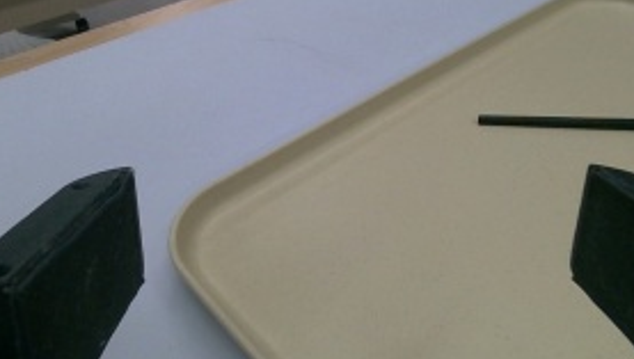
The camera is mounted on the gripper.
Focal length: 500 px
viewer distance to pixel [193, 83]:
32.0 cm.
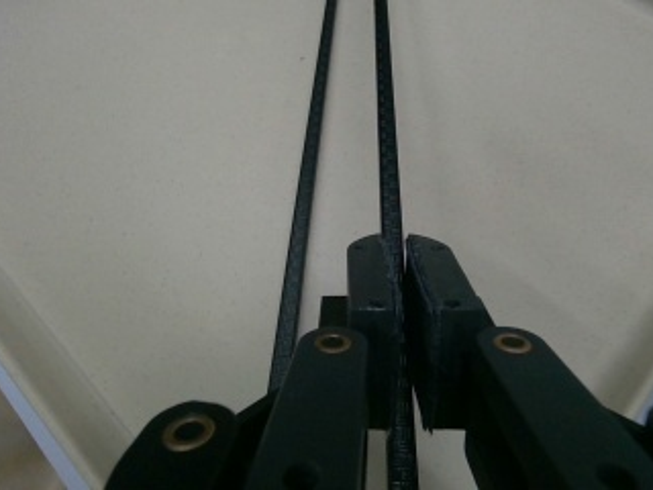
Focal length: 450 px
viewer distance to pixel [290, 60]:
17.8 cm.
